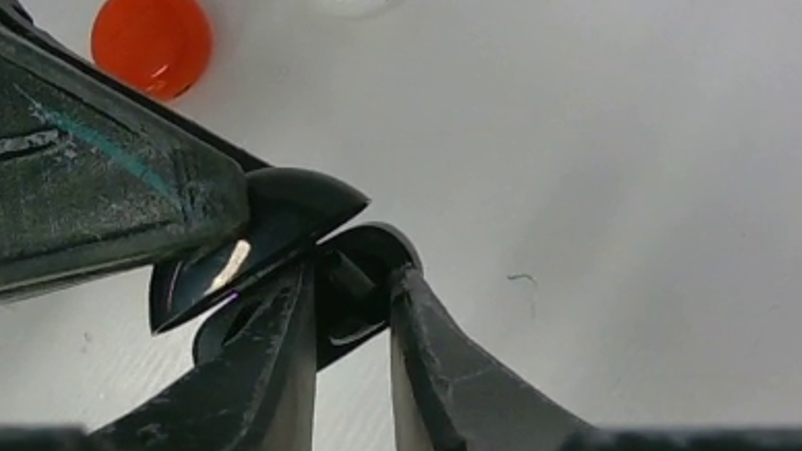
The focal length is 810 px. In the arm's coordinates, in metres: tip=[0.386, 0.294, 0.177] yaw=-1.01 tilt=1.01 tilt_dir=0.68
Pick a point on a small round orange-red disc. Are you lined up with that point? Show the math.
Small round orange-red disc: pixel (149, 29)
Where the gripper would land if lowered straight down: (353, 284)
Error right in the picture: about -0.108 m
Error up in the picture: about 0.099 m
Picture right, in the arm's axes = (cos(yaw), sin(yaw)) = (cos(-1.01), sin(-1.01)) = (0.532, -0.847)
Picture up, in the arm's axes = (-sin(yaw), cos(yaw)) = (0.847, 0.532)
Move = error right * picture right + error up * picture up = -0.108 * (0.532, -0.847) + 0.099 * (0.847, 0.532) = (0.026, 0.144) m
Goal = tip + move = (0.386, 0.294) + (0.026, 0.144) = (0.412, 0.438) m
Length of the move = sqrt(0.026^2 + 0.144^2) = 0.146 m
Lined up (within 0.02 m)? 0.146 >= 0.02, so no
